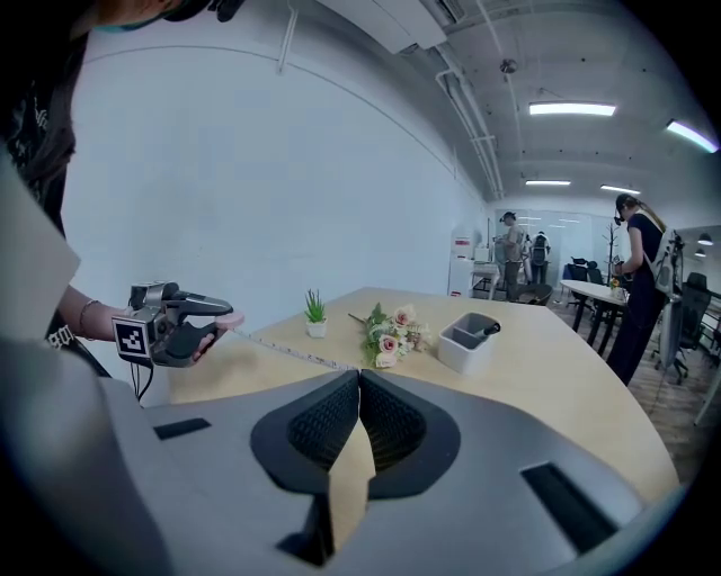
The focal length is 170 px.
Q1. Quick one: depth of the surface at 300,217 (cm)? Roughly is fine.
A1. 79

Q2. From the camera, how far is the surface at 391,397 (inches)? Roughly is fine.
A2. 3

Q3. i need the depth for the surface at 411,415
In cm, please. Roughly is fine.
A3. 6

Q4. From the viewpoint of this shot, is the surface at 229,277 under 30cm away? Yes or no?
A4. No

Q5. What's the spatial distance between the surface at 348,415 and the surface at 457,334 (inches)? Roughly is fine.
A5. 14

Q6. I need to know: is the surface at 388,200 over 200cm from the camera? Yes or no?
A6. No

